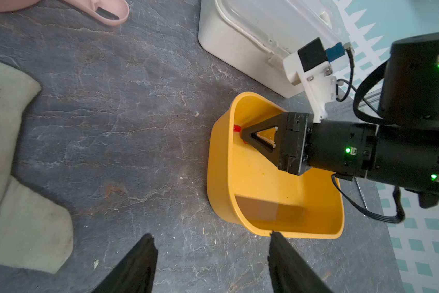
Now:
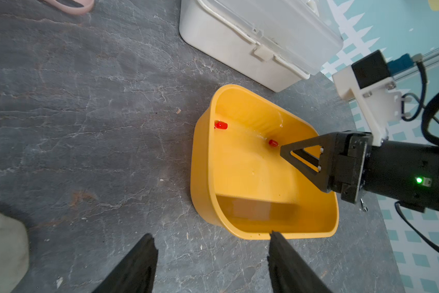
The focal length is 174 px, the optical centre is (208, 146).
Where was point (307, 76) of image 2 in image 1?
hidden
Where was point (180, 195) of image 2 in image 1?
[197, 193]
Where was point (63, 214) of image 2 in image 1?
[98, 205]
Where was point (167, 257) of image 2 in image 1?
[185, 249]
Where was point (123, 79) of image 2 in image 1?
[148, 84]
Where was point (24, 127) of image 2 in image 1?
[67, 125]
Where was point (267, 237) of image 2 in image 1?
hidden
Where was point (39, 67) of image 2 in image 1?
[78, 72]
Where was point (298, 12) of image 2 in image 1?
[312, 25]
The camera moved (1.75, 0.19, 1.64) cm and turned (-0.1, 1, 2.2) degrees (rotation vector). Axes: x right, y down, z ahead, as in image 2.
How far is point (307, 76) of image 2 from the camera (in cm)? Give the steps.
Match in image 1: hidden, so can't triangulate
Depth ≈ 33.6 cm
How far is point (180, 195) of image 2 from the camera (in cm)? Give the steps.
Match in image 1: (197, 193)
Lens distortion: small
With the camera's turn undone = (197, 193) rotated by (0.1, -1, -2.2) degrees = (196, 193)
Parallax in x = 196 - 180 = 16 px
Pixels from centre = 196 - 208 = -12 px
Depth = (focal length · move right - pixels from centre · move ahead) / parallax = (174 · 1.75 - (-12) · 1.64) / 16 = (304.5 - (-19.68)) / 16 = 324.18 / 16 = 20.3 cm
